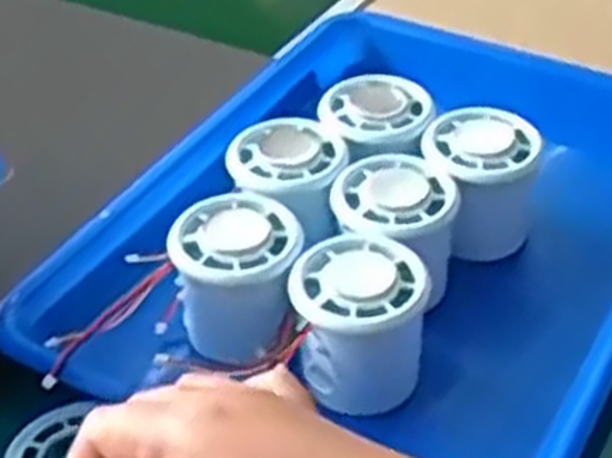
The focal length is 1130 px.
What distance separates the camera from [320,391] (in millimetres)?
486

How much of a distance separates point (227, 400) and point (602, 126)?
376 mm

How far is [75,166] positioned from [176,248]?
12.00 inches

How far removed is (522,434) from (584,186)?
0.607 ft

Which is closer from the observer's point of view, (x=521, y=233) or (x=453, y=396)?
(x=453, y=396)

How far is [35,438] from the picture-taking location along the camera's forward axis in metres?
0.475

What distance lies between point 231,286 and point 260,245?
23mm

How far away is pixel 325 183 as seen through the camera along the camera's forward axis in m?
0.525

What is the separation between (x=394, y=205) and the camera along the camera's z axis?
0.508 metres

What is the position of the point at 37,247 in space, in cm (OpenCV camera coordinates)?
(-18.7, 1.2, 79.1)

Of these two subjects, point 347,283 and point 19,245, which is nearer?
point 347,283

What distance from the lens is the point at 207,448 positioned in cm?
35.7

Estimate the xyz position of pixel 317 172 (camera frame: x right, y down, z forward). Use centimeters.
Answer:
(0.6, -2.7, 53.1)

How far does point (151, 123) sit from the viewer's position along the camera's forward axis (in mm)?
753

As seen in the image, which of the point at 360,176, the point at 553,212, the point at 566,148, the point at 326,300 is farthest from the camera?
the point at 566,148

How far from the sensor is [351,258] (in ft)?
1.584

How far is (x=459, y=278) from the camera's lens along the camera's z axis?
1.820ft

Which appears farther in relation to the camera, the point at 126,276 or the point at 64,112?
the point at 64,112

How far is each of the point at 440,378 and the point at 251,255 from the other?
0.334ft

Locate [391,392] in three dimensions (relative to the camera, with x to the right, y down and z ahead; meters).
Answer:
(0.037, 0.070, 0.492)

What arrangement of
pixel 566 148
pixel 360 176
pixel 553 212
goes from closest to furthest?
1. pixel 360 176
2. pixel 553 212
3. pixel 566 148

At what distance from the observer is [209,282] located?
478 mm

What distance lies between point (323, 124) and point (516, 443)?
0.585ft
